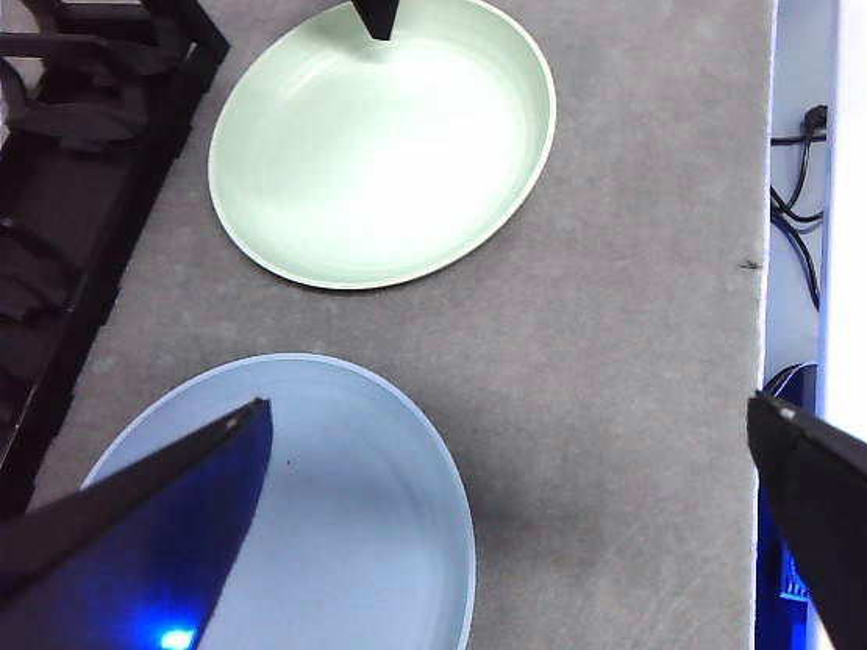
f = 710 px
Does forward motion of 580mm put the gripper's fingertips on the far side of the point level with the green plate near (369,158)?
a: No
b: Yes
b: Yes
How should the gripper move sideways to get away from the blue plate near (355,560): to the left or to the right?
a: right
b: left
a: right
For the gripper to line itself up with the green plate near (369,158), does it need to move left or right?
a: left
b: right
a: left
Would a 93mm advance of the gripper leave its fingertips short of the spot where they're even with the blue plate near (355,560)?
a: No
b: Yes
b: Yes
In this photo, would you say the green plate near (369,158) is down or up from the blue plate near (355,560)?
a: down
b: up
b: up
